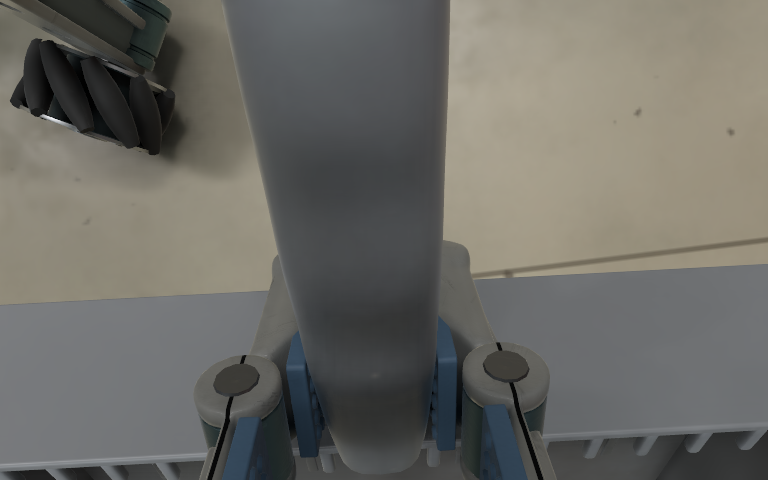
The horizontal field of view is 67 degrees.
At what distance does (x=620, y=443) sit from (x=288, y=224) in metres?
0.21

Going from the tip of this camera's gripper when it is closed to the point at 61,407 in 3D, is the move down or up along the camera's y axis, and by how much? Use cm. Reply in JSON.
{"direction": "down", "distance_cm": 2.2}

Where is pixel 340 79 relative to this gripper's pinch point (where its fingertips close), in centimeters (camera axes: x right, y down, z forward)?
(-0.1, -3.3, -8.4)

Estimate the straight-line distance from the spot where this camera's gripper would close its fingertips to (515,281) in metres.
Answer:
0.05

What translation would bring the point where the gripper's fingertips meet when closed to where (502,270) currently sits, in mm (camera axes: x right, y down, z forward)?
(110, 9, 390)

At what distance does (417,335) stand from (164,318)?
0.309 ft

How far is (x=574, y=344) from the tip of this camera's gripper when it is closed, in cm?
5.3

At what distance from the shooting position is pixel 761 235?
0.53m

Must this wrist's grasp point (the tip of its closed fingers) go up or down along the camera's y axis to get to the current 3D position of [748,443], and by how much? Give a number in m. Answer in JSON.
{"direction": "down", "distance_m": 0.029}

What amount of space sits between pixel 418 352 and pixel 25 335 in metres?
0.12

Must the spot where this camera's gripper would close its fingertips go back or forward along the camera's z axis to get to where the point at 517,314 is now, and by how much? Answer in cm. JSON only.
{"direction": "forward", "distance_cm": 1.9}

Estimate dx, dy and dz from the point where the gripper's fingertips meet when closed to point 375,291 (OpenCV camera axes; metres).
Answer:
(0.001, -0.012, -0.060)

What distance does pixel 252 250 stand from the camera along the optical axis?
0.52 m

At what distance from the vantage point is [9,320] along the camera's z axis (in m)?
0.16

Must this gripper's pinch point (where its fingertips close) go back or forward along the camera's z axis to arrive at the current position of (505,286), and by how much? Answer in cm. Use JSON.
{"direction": "forward", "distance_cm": 2.6}

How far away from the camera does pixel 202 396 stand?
3.83 inches

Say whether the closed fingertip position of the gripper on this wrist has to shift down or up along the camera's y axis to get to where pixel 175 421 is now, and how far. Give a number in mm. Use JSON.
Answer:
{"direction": "down", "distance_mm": 24}

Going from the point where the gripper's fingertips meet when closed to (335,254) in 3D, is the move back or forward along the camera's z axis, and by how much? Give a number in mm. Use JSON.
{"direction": "back", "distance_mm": 64}

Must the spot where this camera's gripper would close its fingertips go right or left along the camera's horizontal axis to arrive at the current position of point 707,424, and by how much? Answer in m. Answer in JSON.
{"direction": "right", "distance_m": 0.075}

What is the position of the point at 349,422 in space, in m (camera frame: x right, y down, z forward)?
(-0.007, 0.034, 0.110)
